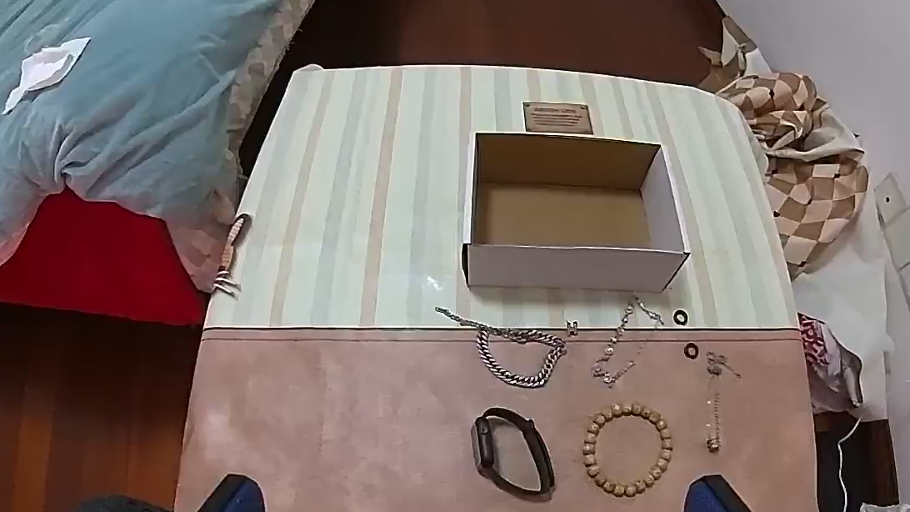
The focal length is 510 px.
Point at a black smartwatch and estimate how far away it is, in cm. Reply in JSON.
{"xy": [483, 434], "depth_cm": 39.6}
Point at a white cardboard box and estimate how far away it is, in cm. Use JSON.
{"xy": [572, 213], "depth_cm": 47.8}
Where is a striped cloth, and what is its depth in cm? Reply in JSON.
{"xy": [353, 201], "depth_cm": 48.8}
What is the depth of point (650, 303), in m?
0.444
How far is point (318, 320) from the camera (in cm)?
43.9
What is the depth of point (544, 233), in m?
0.468
